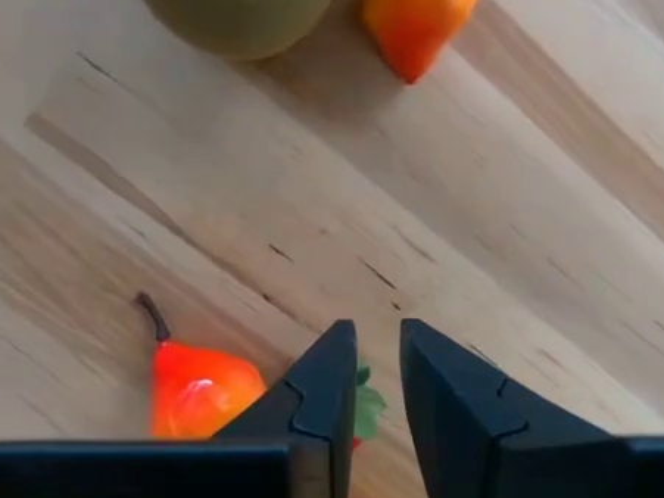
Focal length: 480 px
Does the camera see the spot at (x=505, y=358) at a greater distance than the spot at (x=233, y=370)?

yes

Does the camera see the spot at (x=246, y=162) at a greater distance than the spot at (x=521, y=400)?

yes

what is distance of the spot at (x=474, y=72) to the camera
Answer in cm. Leave out the unit.

13.6

Report the depth value at the spot at (x=529, y=131). Answer in cm. Leave out the unit.

14.0

In this picture, how far from the camera is the spot at (x=267, y=254) (cm)? Leave out the unit.

13.7

Calculate the distance from the spot at (x=246, y=162) to the spot at (x=474, y=72). Answer in cm. Leave out the unit.

7.0

